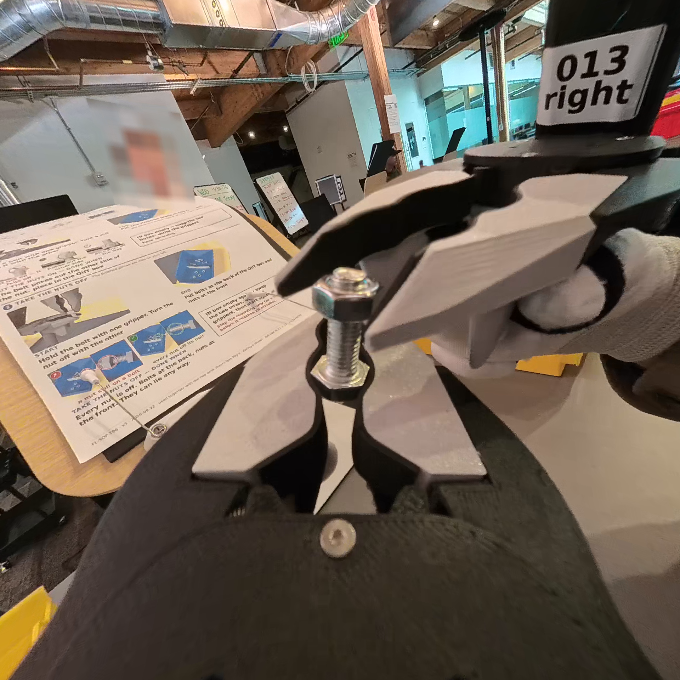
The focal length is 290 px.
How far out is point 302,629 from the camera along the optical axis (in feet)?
0.130

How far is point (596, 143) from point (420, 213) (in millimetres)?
78

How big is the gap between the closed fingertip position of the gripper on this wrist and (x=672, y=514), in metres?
0.303

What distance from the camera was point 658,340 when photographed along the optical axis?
0.462 ft

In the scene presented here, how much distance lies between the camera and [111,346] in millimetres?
273

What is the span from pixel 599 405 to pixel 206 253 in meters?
0.493

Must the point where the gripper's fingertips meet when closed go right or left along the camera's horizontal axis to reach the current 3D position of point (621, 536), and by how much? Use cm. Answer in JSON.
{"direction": "right", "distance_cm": 21.5}

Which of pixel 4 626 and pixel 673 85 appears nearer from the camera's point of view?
pixel 4 626

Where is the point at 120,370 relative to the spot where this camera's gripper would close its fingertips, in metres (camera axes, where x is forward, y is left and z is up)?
(0.121, 0.203, -0.039)

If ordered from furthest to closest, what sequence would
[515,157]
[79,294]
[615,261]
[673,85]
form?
[673,85] > [79,294] > [515,157] > [615,261]

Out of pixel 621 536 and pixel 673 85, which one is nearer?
pixel 621 536

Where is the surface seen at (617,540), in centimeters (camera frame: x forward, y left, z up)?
(21.7, -21.1, -15.3)

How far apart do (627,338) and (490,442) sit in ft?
0.439

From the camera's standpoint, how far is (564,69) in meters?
0.122

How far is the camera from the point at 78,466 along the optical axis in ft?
0.724

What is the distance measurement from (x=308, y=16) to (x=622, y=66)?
15.458ft

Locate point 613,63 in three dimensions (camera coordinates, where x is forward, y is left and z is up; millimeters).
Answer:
(112, -108, 109)

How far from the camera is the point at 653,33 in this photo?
4.00 inches

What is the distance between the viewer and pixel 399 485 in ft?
0.219

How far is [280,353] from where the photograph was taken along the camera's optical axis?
0.099 metres

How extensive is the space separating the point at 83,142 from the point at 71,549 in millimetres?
4117

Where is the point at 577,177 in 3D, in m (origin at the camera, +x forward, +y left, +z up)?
(0.099, -0.082, 0.056)

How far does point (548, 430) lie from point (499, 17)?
3.960 metres

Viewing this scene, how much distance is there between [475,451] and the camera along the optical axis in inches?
2.65

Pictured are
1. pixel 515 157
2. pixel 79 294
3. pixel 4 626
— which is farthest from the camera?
pixel 79 294

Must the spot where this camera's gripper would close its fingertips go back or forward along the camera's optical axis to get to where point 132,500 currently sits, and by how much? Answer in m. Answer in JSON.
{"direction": "back", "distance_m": 0.084}
